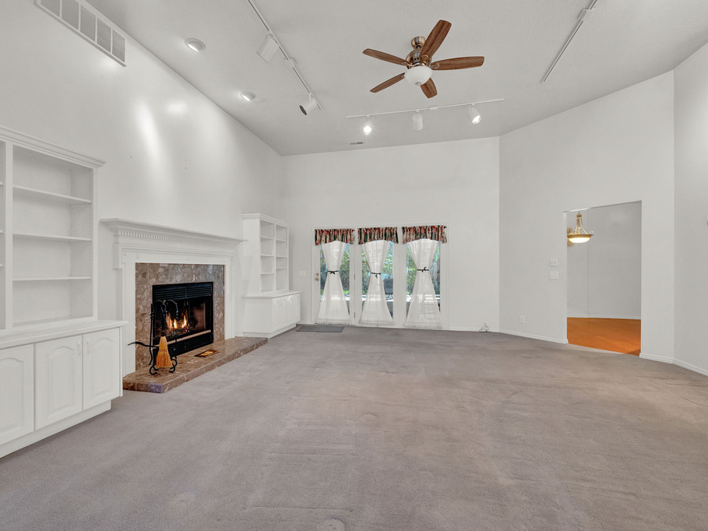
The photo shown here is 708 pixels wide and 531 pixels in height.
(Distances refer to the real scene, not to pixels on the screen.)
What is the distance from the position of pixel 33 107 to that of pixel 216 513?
11.1 ft

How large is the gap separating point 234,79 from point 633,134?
559 cm

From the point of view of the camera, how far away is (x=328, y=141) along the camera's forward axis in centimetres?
678

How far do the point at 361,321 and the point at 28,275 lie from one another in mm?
5493

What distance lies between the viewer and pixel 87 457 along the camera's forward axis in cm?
215

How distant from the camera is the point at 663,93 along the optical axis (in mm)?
4658

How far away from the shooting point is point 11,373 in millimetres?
2121

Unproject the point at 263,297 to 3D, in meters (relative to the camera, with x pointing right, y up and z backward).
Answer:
(-1.54, -0.53, -5.70)

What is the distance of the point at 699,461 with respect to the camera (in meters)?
2.20

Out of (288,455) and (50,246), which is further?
(50,246)

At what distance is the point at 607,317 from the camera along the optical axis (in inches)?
331

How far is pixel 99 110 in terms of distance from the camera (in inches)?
129

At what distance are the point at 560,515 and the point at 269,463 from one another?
1.59 metres

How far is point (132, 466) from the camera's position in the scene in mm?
2044

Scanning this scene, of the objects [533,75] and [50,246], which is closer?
[50,246]

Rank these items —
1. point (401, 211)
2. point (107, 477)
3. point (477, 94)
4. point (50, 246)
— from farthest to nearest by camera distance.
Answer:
point (401, 211) > point (477, 94) > point (50, 246) > point (107, 477)

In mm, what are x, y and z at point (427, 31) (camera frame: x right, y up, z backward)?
(784, 2498, -3641)

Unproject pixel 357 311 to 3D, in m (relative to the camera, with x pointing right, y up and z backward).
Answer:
(0.06, -1.00, -7.31)

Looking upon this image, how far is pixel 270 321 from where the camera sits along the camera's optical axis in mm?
5744

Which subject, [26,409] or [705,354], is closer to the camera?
[26,409]

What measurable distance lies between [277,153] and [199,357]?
4878 mm

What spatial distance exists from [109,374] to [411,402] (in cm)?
264

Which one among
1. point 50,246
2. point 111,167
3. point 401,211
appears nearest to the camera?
point 50,246
